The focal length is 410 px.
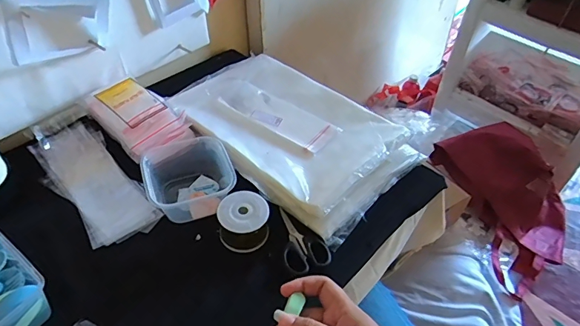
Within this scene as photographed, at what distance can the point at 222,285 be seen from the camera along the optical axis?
1.787 feet

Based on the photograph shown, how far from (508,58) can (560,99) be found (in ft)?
0.715

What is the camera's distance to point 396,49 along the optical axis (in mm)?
1818

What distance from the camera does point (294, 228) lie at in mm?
583

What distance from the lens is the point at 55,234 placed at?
561 mm

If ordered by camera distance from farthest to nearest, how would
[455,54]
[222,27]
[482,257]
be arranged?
[455,54] > [482,257] > [222,27]

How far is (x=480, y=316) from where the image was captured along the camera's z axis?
1006 millimetres

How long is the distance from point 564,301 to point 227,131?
3.420 feet

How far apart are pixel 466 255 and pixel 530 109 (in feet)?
1.779

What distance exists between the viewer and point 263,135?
674mm

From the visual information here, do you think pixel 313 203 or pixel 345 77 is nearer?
pixel 313 203

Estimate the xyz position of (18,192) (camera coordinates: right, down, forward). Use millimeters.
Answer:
(-390, 42, 594)

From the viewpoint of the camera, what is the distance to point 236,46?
0.979 meters

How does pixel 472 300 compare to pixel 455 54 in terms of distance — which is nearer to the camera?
pixel 472 300

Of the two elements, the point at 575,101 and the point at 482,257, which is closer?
the point at 482,257

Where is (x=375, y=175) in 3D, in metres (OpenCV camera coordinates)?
(0.134, 0.019, 0.647)

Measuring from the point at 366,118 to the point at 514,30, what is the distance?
787mm

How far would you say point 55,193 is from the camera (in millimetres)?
609

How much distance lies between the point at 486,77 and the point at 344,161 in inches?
39.08

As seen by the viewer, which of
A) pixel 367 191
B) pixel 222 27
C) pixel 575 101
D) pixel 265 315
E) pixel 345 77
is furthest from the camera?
pixel 345 77

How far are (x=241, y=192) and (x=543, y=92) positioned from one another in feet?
3.817

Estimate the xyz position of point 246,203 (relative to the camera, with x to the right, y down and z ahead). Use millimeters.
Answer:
(-58, 54, 557)

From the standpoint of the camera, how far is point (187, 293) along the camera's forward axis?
539 millimetres
